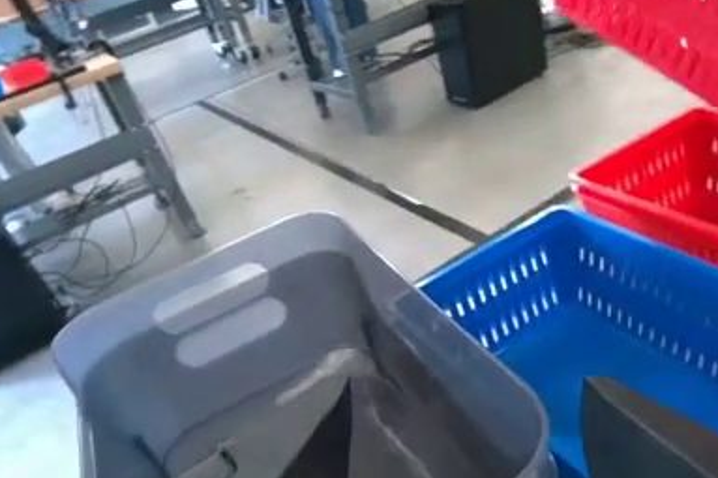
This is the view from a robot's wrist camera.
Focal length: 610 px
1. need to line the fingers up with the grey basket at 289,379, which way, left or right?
Left
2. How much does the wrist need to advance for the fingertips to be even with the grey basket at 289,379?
0.196 m
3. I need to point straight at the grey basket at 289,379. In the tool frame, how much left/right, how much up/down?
Left by 0.082 m / down by 0.096 m
